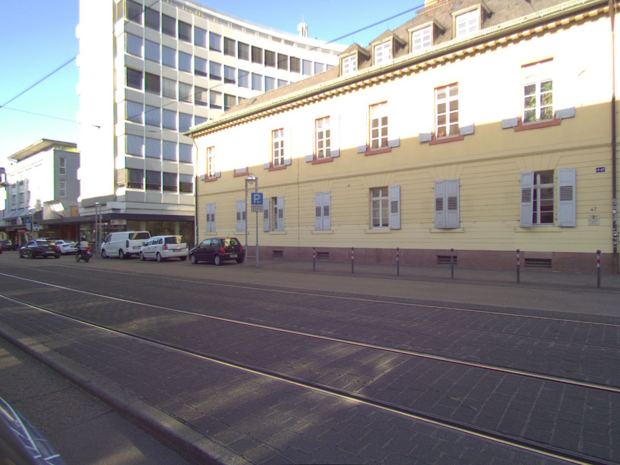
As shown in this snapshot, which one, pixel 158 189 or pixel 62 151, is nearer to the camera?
pixel 158 189

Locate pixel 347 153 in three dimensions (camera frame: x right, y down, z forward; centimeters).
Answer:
(194, -396, 1987)

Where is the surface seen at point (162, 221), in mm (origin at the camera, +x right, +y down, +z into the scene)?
(-14691, -1049, 39327)

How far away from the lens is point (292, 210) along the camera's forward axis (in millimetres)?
22538

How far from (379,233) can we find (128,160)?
29576 mm

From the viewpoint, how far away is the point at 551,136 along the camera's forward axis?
13694 mm

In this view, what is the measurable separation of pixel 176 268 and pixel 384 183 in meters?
11.5

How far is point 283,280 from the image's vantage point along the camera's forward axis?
13.6 metres

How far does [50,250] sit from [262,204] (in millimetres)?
20960

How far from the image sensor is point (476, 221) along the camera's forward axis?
611 inches

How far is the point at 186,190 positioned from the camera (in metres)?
42.6

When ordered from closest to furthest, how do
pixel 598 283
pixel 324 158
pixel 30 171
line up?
pixel 598 283 → pixel 324 158 → pixel 30 171

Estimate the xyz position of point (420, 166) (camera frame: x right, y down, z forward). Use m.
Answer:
(4.95, -2.89, 17.07)

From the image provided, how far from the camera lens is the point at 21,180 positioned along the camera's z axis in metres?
63.5

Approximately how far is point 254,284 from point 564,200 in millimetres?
11227

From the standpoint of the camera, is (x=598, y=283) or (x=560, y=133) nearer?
(x=598, y=283)

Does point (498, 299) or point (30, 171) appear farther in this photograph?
point (30, 171)

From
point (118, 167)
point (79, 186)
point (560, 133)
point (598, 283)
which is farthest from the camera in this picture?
point (79, 186)

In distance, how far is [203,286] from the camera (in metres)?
11.4

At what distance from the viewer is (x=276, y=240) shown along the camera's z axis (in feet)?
76.9

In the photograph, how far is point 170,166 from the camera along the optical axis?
41.3 meters

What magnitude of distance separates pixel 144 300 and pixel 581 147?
14.5m

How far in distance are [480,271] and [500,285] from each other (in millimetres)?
3343
